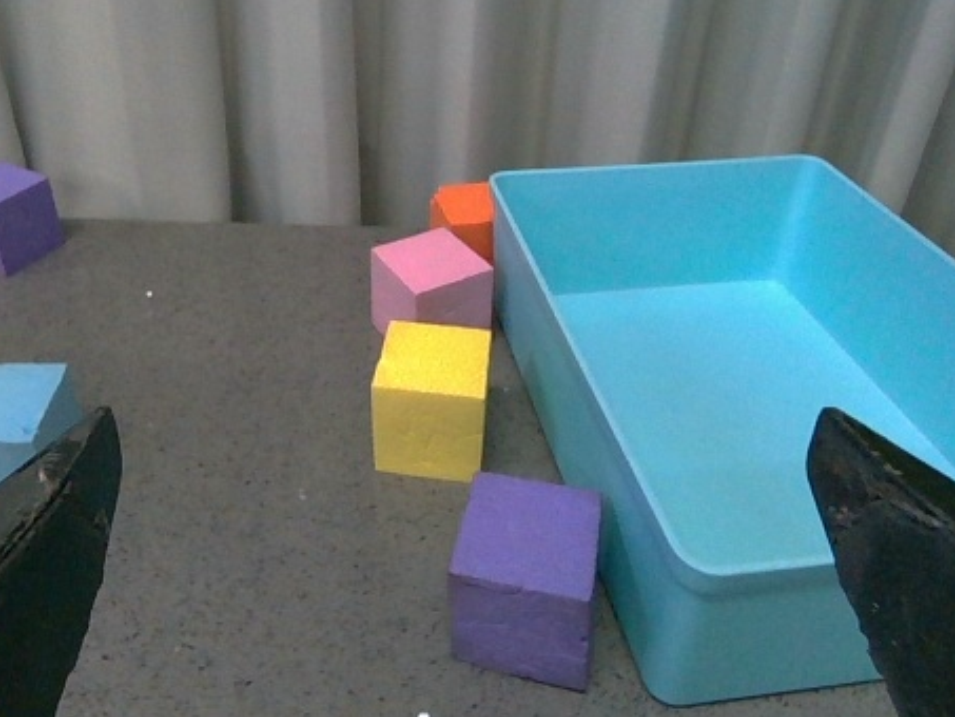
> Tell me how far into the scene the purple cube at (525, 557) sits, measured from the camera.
Approximately 34.8 centimeters.
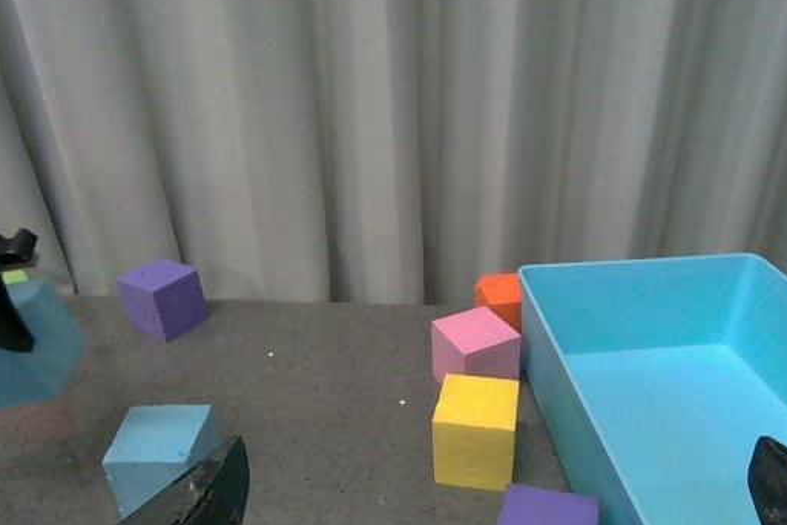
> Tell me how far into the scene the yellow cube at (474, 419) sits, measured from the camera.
Approximately 43.7 centimeters.
